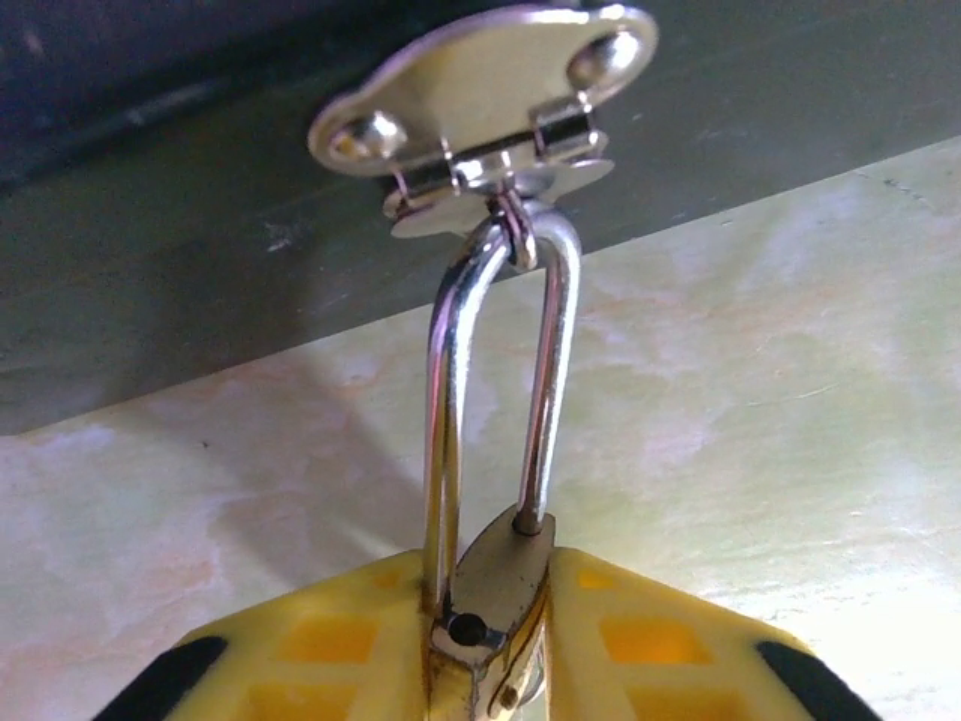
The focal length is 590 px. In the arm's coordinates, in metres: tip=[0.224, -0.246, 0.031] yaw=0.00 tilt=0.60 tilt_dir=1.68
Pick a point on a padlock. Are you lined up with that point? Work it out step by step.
Padlock: at (506, 571)
Where the gripper would land if lowered straight down: (487, 544)
Error right in the image ~ 0.003 m
Error up in the image ~ -0.002 m
Image right, in the arm's axes = (cos(yaw), sin(yaw)) = (cos(0.00), sin(0.00)) = (1.000, 0.000)
Image up, in the arm's axes = (-sin(yaw), cos(yaw)) = (0.000, 1.000)
Move = error right * image right + error up * image up = 0.003 * (1.000, 0.000) + (-0.002) * (0.000, 1.000) = (0.003, -0.002) m
Goal = tip + move = (0.224, -0.246) + (0.003, -0.002) = (0.227, -0.248) m
Length of the move = sqrt(0.003**2 + (-0.002)**2) = 0.004 m
Lined up (within 0.02 m)? 0.004 < 0.02, so yes
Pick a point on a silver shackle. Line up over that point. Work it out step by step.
Silver shackle: at (451, 376)
Where the gripper would land if lowered straight down: (487, 544)
Error right in the image ~ -0.002 m
Error up in the image ~ 0.025 m
Image right, in the arm's axes = (cos(yaw), sin(yaw)) = (cos(0.00), sin(0.00)) = (1.000, 0.000)
Image up, in the arm's axes = (-sin(yaw), cos(yaw)) = (0.000, 1.000)
Move = error right * image right + error up * image up = -0.002 * (1.000, 0.000) + 0.025 * (0.000, 1.000) = (-0.002, 0.025) m
Goal = tip + move = (0.224, -0.246) + (-0.002, 0.025) = (0.222, -0.221) m
Length of the move = sqrt((-0.002)**2 + 0.025**2) = 0.025 m
Lined up to begin with (within 0.02 m)? 0.025 >= 0.02, so no
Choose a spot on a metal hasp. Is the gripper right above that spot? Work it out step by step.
Metal hasp: at (481, 90)
Where the gripper would land if lowered straight down: (487, 544)
Error right in the image ~ 0.003 m
Error up in the image ~ 0.049 m
Image right, in the arm's axes = (cos(yaw), sin(yaw)) = (cos(0.00), sin(0.00)) = (1.000, 0.000)
Image up, in the arm's axes = (-sin(yaw), cos(yaw)) = (0.000, 1.000)
Move = error right * image right + error up * image up = 0.003 * (1.000, 0.000) + 0.049 * (0.000, 1.000) = (0.003, 0.049) m
Goal = tip + move = (0.224, -0.246) + (0.003, 0.049) = (0.227, -0.197) m
Length of the move = sqrt(0.003**2 + 0.049**2) = 0.049 m
Lined up (within 0.02 m)? 0.049 >= 0.02, so no
